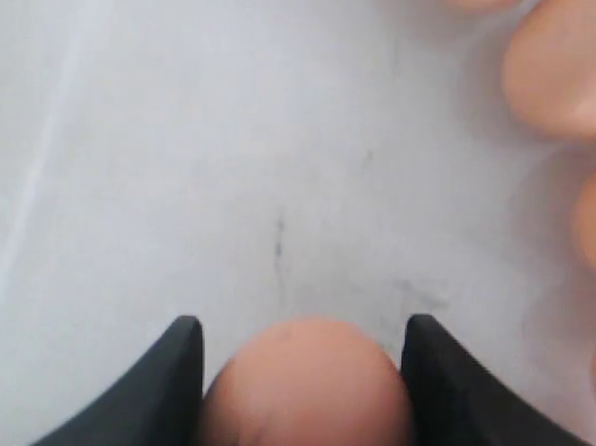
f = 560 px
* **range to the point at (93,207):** 177 millimeters
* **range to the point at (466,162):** 176 millimeters
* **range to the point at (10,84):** 173 millimeters
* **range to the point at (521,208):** 177 millimeters
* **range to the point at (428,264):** 179 millimeters
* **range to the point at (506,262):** 179 millimeters
